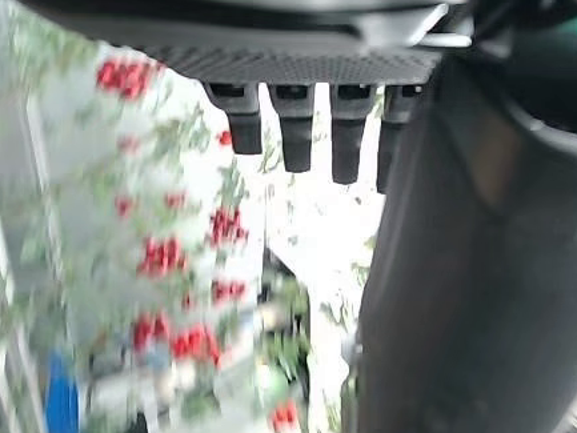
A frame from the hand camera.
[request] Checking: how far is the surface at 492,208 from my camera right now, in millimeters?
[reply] Maybe 52 mm.
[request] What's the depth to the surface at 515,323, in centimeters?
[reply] 5.8 cm.
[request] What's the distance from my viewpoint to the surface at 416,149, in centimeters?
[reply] It's roughly 6.1 cm from the lens.
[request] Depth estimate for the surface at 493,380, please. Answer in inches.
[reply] The depth is 2.5 in.
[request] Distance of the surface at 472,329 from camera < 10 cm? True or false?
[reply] True.
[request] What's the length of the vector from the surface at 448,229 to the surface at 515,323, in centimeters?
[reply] I'd say 1.7 cm.
